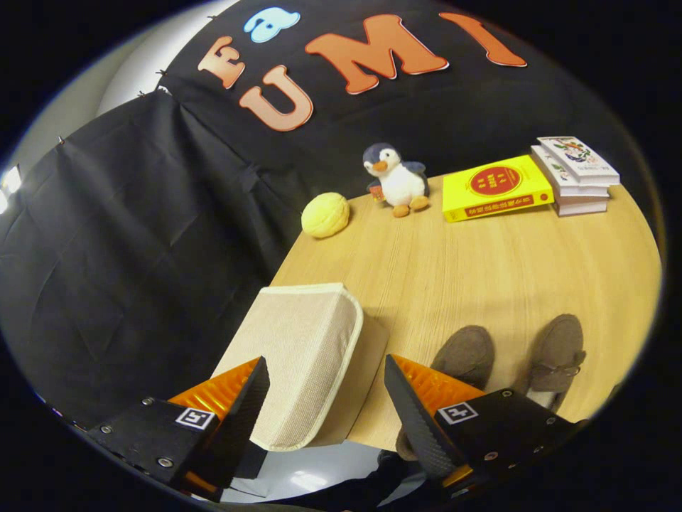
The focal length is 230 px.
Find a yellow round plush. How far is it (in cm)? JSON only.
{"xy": [325, 215], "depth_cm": 69.2}
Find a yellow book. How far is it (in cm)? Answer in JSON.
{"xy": [496, 188], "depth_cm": 38.9}
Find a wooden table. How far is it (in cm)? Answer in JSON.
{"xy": [472, 269], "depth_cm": 37.9}
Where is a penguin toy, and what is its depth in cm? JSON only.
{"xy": [395, 180], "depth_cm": 56.9}
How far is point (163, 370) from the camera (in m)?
0.695
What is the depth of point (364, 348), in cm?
31.3
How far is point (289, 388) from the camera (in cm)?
22.8
